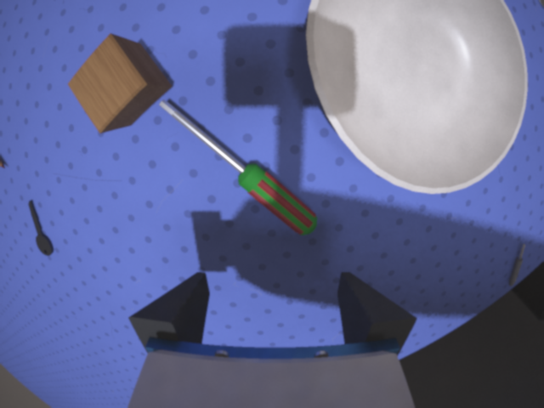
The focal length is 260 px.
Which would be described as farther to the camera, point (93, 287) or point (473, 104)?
point (93, 287)

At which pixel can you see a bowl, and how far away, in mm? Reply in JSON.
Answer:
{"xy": [420, 85], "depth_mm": 128}

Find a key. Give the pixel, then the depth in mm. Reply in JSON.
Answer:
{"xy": [41, 237], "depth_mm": 169}

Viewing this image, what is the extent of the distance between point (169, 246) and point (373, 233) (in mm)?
140

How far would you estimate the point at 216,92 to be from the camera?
0.444ft

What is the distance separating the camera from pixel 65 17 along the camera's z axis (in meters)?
0.109

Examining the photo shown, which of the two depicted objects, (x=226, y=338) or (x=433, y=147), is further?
(x=226, y=338)

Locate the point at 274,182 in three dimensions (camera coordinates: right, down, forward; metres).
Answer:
(0.002, -0.012, 0.144)

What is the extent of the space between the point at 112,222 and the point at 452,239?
256 millimetres

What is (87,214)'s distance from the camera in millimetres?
164

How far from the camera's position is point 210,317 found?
0.198m

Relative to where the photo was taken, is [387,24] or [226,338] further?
[226,338]

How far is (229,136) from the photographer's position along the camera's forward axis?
0.145m

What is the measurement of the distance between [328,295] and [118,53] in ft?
0.663

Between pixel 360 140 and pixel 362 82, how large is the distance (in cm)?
3.8

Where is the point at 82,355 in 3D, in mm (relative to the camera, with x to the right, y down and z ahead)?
(-247, 197, 241)

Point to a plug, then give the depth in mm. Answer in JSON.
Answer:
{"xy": [517, 267], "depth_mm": 178}

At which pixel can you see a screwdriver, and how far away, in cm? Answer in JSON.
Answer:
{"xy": [257, 182], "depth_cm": 13.9}

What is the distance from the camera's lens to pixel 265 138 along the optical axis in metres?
0.145

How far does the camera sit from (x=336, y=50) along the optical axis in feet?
0.375

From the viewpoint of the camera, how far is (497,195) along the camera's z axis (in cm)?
15.7

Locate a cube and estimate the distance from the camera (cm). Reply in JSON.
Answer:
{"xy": [117, 83], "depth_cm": 9.9}
